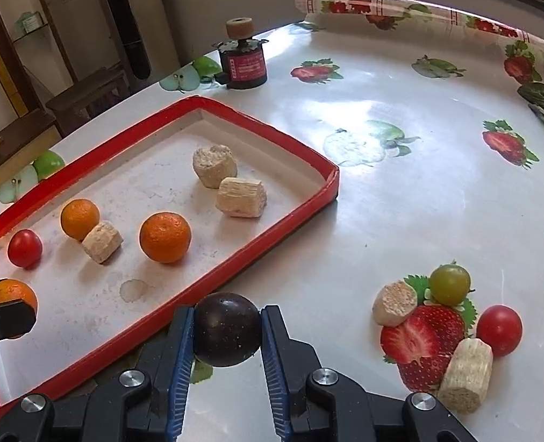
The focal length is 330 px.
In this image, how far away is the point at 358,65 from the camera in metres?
0.433

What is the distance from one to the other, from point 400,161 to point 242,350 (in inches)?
9.42

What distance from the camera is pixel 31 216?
0.269 m

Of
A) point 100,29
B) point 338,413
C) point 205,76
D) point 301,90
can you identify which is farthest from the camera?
point 100,29

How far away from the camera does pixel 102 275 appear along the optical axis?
0.224 metres

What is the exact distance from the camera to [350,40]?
20.03 inches

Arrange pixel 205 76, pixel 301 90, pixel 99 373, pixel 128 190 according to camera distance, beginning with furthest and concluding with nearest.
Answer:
pixel 205 76
pixel 301 90
pixel 128 190
pixel 99 373

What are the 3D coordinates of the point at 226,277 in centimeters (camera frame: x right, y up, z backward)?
(-2.8, -3.5, -20.3)

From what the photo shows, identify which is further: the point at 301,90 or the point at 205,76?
the point at 205,76

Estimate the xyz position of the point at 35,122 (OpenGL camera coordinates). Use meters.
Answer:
(-1.304, 0.574, -1.454)

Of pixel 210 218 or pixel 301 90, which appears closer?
pixel 210 218

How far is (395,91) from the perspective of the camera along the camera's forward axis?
14.73 inches

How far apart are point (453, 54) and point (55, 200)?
2.024 feet

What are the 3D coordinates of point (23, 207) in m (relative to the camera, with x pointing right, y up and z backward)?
(-0.244, 0.015, -0.261)

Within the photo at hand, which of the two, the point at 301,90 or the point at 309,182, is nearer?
the point at 309,182

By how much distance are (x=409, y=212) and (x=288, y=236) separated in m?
0.098

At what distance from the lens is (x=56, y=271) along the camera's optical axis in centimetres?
22.9

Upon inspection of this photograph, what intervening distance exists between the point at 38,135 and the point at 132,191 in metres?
1.608

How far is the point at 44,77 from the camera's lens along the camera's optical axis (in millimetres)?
1529

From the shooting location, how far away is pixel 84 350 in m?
0.182

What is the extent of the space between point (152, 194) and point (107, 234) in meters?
0.066

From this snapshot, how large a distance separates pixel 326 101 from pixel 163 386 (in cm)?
35.6

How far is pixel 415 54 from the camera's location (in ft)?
1.524
